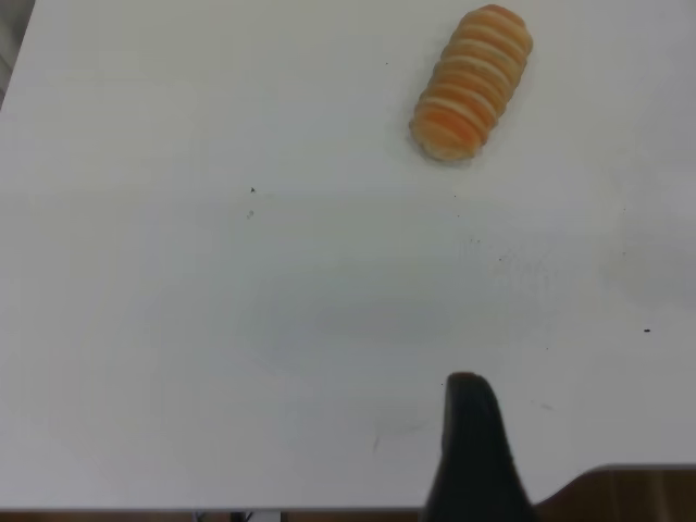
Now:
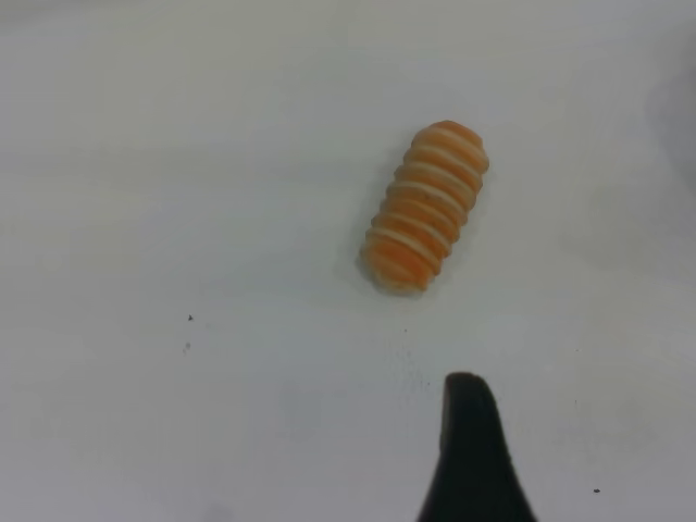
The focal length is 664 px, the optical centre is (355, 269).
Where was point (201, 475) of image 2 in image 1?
[268, 319]
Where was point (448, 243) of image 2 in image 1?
[495, 113]
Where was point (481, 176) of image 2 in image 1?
[525, 55]
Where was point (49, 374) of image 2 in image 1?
[127, 235]
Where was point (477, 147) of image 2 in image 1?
[521, 27]
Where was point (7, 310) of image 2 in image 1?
[87, 183]
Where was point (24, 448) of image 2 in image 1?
[107, 297]
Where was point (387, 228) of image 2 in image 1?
[436, 97]
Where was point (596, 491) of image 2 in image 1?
[646, 331]
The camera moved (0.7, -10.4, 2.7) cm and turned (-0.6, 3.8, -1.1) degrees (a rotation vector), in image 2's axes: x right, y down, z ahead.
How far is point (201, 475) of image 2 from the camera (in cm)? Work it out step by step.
In image 1: (268, 319)
Lens distortion: small
With the camera's turn undone = (268, 319) rotated by (0.6, -3.8, 1.1) degrees = (222, 310)
Parallax in y = 310 - 475 = -165 px
Pixels from centre = 310 - 269 = 41 px
Depth = (focal length × move down - pixels from centre × move ahead) / parallax = (664 × (-10.4) - 41 × 2.7) / (-165) = (-6905.6 - 110.7) / (-165) = -7016.3 / (-165) = 42.5 cm
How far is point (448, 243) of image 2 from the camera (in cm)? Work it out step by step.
In image 1: (495, 113)
Lens distortion: small
With the camera's turn undone = (495, 113) rotated by (0.6, -3.8, 1.1) degrees = (453, 110)
Parallax in y = 110 - 243 = -133 px
Pixels from centre = 110 - 269 = -159 px
Depth = (focal length × move down - pixels from centre × move ahead) / parallax = (664 × (-10.4) - (-159) × 2.7) / (-133) = (-6905.6 - (-429.3)) / (-133) = -6476.3 / (-133) = 48.7 cm
